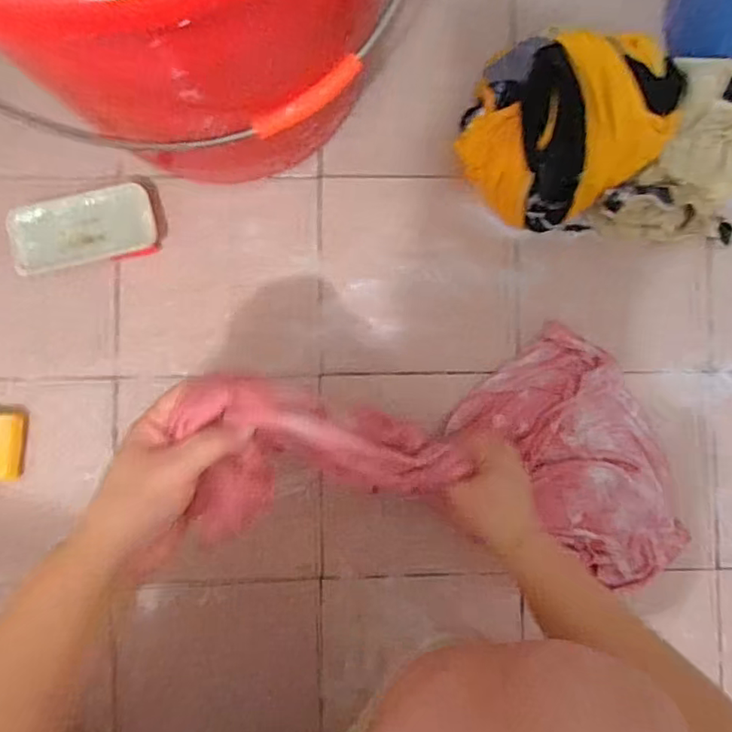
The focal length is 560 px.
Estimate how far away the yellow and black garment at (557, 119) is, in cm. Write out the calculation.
Edges: (460, 128), (676, 128)
Real span across the view ≈ 20.1 cm
Apparent span = 676 − 460 = 216 px
Distance = focal length × real span / apparent span = 560 × 20.1 / 216 = 52.1 cm
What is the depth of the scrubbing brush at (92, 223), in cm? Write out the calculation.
Edges: (9, 245), (155, 212)
Real span across the view ≈ 14.6 cm
Apparent span = √((155 − 9)² + (245 − 212)²) = 150 px
Distance = focal length × real span / apparent span = 560 × 14.6 / 150 = 54.5 cm
